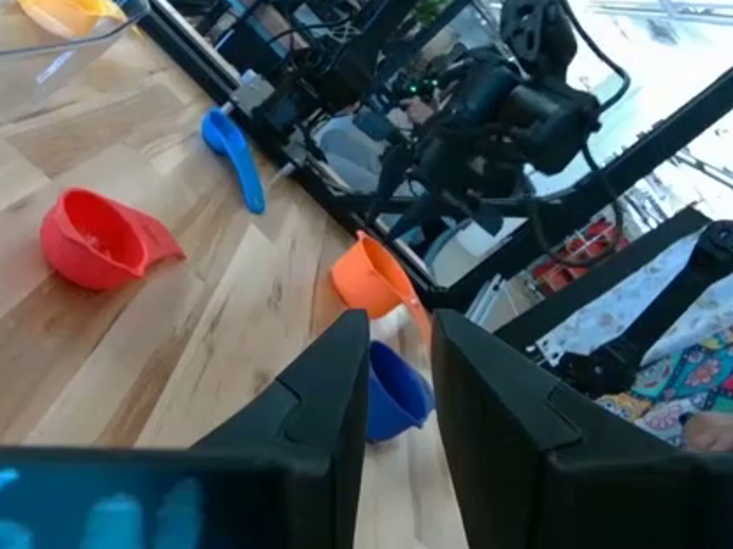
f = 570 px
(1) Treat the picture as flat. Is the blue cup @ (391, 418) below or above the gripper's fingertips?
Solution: Below
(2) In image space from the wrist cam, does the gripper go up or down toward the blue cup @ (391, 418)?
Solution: Down
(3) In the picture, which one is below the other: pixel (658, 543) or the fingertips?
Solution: Pixel (658, 543)
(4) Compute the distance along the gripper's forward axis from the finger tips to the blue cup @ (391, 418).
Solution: Around 10.2 inches
